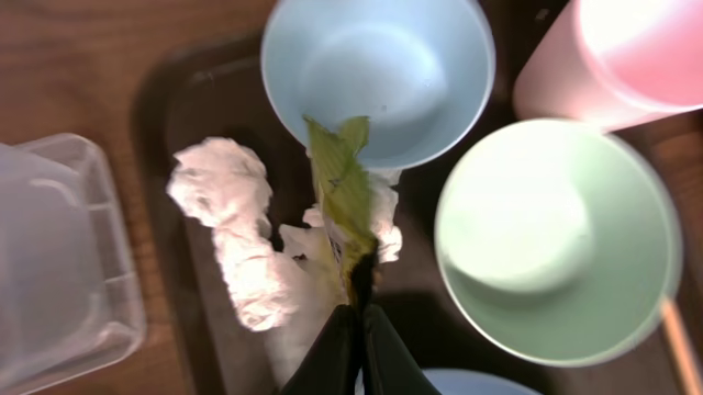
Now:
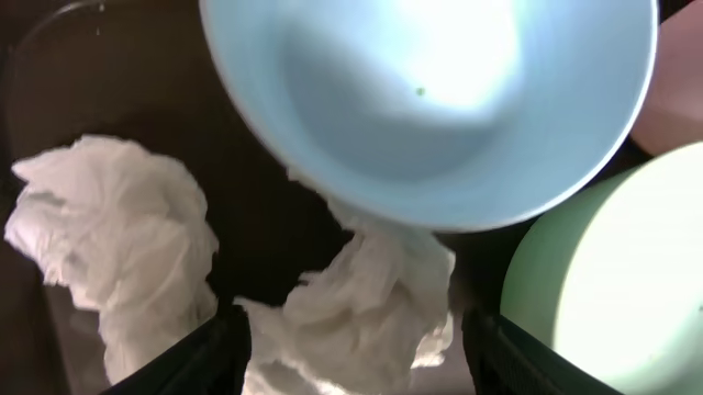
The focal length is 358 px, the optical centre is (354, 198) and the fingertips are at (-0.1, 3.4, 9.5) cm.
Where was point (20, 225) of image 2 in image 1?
[175, 187]
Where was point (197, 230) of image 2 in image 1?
[261, 183]
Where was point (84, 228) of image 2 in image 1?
[208, 184]
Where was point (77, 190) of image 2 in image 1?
[204, 165]
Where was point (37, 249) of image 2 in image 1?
[183, 198]
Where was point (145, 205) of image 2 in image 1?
[236, 170]
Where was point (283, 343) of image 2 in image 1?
[307, 243]
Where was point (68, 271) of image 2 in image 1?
[200, 206]
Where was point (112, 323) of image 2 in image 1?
[221, 229]
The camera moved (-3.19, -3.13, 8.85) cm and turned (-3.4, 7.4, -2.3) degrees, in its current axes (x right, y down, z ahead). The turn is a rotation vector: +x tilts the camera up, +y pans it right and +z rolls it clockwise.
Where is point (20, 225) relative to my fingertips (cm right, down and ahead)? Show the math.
Match in image 1: (175, 187)
Lens distortion: small
With the camera's turn undone = (175, 187) rotated by (3.4, -7.4, 2.3) degrees = (113, 155)
Disparity in x = 113 - 20 = 93 px
Pixels from centre = 113 - 354 = -241 px
Depth = (focal length * move right - pixels from centre * move ahead) / disparity = (358 * (-3.19) - (-241) * 8.85) / 93 = (-1142.02 - (-2132.85)) / 93 = 990.83 / 93 = 10.7 cm
Right of the camera = (x - centre x) * depth / focal length = (20 - 354) * 10.7 / 358 = -10.0 cm
Down from the camera = (y - centre y) * depth / focal length = (225 - 198) * 10.7 / 358 = 0.8 cm
From the fingertips = (right, down, depth) - fingertips = (-10.0, 0.8, 10.7) - (-0.1, 3.4, 9.5) = (-9.9, -2.6, 1.2) cm
Is that point where the fingertips would close? no
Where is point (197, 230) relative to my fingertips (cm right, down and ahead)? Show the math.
Match in image 1: (261, 183)
Lens distortion: small
With the camera's turn undone = (261, 183) rotated by (3.4, -7.4, 2.3) degrees = (210, 156)
Disparity in y = 156 - 230 = -74 px
Pixels from centre = 156 - 198 = -42 px
Depth = (focal length * move down - pixels from centre * move ahead) / disparity = (358 * (-3.13) - (-42) * 8.85) / (-74) = (-1120.54 - (-371.7)) / (-74) = -748.84 / (-74) = 10.1 cm
Right of the camera = (x - centre x) * depth / focal length = (197 - 354) * 10.1 / 358 = -4.4 cm
Down from the camera = (y - centre y) * depth / focal length = (230 - 198) * 10.1 / 358 = 0.9 cm
From the fingertips = (right, down, depth) - fingertips = (-4.4, 0.9, 10.1) - (-0.1, 3.4, 9.5) = (-4.3, -2.5, 0.6) cm
Is that point where the fingertips would close? no
